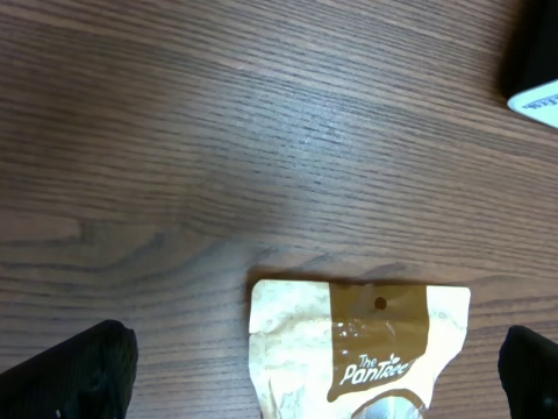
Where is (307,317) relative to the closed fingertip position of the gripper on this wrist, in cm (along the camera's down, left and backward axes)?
(2.4, -0.8, -10.6)

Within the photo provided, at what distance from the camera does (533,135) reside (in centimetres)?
23.1

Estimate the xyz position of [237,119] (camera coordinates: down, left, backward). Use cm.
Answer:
(-4.7, 2.1, -19.9)

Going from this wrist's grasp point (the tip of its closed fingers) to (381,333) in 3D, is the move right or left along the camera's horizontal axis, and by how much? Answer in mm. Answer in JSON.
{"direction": "right", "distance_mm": 51}

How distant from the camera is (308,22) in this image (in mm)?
193

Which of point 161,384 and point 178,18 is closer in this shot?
point 178,18

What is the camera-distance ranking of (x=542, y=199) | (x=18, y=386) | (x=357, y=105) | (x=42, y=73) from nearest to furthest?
(x=18, y=386), (x=42, y=73), (x=357, y=105), (x=542, y=199)

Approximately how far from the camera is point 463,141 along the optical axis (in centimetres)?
22.3

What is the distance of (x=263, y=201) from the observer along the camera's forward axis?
0.211m

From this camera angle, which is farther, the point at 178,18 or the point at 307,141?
the point at 307,141

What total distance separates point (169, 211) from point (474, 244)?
7.62 inches

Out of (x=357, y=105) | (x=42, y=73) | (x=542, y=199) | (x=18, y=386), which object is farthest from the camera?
(x=542, y=199)

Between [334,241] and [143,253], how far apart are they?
10.6 centimetres

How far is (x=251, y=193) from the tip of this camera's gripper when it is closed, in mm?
124

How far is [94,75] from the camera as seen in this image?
184 millimetres

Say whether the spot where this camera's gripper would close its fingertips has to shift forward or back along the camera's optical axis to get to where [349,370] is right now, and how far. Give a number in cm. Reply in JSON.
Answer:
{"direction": "forward", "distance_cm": 10.6}

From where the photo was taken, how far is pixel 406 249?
9.19 inches

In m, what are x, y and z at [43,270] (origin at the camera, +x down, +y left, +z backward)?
(0.031, 0.118, -0.200)

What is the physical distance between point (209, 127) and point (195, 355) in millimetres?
131

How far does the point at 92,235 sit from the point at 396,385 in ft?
0.650

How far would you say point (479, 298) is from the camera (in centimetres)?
25.3

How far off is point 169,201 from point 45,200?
0.057 metres

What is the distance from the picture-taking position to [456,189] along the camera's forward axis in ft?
0.754

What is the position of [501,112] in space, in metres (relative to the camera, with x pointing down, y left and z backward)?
(-0.061, -0.139, -0.223)

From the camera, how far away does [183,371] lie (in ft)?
0.742

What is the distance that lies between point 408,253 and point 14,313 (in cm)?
22.0

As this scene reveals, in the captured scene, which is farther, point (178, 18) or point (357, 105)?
point (357, 105)
